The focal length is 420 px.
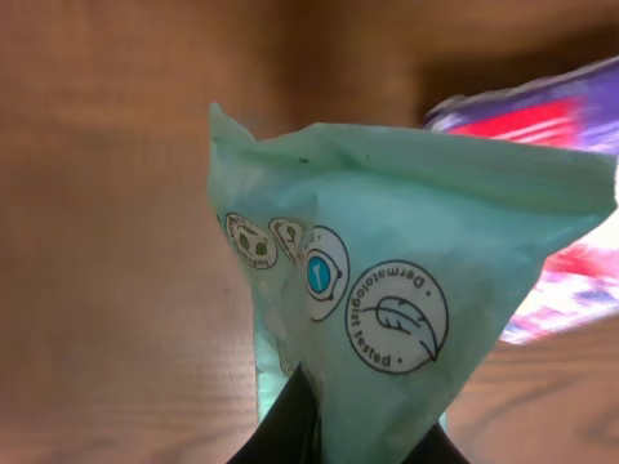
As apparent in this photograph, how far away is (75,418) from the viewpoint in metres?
0.268

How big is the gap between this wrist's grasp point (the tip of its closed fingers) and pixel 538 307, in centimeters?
15.1

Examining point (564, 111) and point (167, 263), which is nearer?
point (564, 111)

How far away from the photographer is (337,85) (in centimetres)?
23.4

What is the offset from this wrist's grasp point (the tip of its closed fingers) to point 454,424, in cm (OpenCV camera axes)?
(9.1, 9.7, 18.0)

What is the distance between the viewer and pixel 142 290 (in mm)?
253

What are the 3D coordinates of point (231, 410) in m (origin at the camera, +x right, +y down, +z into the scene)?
(-0.049, 0.113, 0.269)

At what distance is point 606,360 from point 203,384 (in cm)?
26.9

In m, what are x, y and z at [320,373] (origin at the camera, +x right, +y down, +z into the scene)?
(0.002, 0.024, 0.071)

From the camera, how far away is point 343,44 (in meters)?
0.230

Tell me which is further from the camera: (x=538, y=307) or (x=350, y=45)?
(x=350, y=45)

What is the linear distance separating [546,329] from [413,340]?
0.583 ft

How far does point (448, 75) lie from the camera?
0.767ft

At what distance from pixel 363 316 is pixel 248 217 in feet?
0.161

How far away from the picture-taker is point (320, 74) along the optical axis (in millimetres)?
233

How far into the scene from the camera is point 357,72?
0.764ft

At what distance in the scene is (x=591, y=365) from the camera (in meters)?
0.269

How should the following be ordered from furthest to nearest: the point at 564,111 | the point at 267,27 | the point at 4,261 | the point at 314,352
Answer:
the point at 4,261 → the point at 267,27 → the point at 564,111 → the point at 314,352

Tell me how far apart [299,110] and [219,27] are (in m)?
0.060

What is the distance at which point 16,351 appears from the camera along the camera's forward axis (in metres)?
0.259

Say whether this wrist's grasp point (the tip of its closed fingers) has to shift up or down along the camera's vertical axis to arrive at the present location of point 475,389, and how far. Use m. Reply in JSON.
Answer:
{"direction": "down", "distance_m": 0.072}

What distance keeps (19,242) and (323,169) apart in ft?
0.740

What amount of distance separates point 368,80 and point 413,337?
199 mm

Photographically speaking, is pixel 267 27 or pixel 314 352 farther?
pixel 267 27

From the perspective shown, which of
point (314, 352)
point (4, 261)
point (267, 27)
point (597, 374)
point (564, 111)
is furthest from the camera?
point (597, 374)

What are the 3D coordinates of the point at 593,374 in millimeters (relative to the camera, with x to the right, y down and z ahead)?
(195, 98, 270)

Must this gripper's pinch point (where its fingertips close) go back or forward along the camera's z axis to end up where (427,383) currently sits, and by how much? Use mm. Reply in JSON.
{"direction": "back", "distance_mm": 31}
